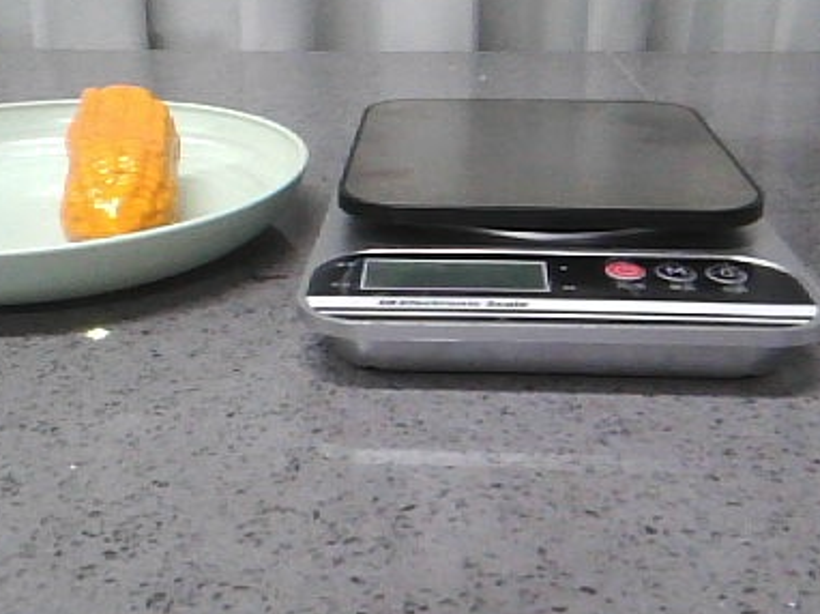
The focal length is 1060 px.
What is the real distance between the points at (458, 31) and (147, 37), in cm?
23.1
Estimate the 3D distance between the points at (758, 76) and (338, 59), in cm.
32.8
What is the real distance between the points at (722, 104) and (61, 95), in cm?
50.6
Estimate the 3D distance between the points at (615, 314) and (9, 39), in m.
0.68
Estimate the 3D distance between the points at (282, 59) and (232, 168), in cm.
33.2
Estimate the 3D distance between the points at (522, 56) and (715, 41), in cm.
14.8
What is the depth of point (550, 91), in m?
0.84
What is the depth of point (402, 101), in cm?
79.2
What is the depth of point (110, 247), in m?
0.32
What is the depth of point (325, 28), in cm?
81.7
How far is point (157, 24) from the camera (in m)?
0.79
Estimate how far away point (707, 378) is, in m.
0.29
